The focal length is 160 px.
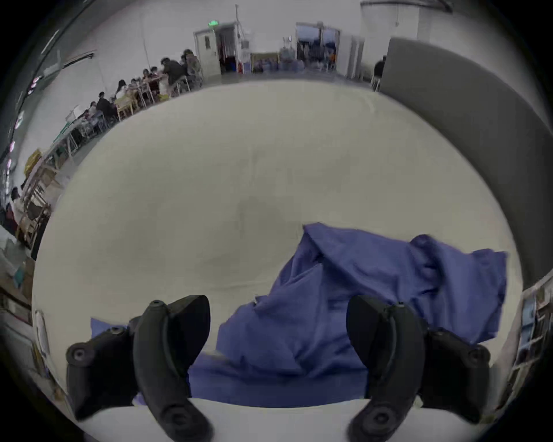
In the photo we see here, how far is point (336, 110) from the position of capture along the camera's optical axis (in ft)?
1.47

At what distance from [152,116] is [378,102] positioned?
3.847 feet

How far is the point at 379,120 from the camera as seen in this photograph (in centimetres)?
43.3

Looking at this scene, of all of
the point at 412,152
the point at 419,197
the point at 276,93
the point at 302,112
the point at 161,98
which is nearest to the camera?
the point at 419,197

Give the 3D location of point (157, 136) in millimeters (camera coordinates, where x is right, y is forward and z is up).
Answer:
(-389, 396, 278)

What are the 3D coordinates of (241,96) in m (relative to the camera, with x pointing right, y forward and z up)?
(-0.150, 0.552, 0.531)

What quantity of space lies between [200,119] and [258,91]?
0.36m

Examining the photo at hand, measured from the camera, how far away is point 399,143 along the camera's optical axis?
349 mm

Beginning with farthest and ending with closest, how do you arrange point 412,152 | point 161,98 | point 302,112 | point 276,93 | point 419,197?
1. point 161,98
2. point 276,93
3. point 302,112
4. point 412,152
5. point 419,197

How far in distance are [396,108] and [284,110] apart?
2.258 ft

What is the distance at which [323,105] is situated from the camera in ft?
1.55

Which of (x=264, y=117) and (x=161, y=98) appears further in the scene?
(x=161, y=98)

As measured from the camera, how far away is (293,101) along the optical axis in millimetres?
489

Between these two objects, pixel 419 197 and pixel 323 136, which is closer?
pixel 419 197

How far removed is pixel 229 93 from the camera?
59.6 centimetres

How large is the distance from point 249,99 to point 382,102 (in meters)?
0.72

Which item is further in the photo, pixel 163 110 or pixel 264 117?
pixel 163 110

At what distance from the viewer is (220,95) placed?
1.977 feet

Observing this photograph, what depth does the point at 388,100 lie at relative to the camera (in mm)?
671

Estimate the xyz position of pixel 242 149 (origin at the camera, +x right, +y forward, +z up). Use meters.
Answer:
(-0.071, 0.309, 0.147)

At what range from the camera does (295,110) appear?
1.405ft

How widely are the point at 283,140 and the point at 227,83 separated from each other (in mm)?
4563

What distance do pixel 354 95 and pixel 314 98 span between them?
1.027ft
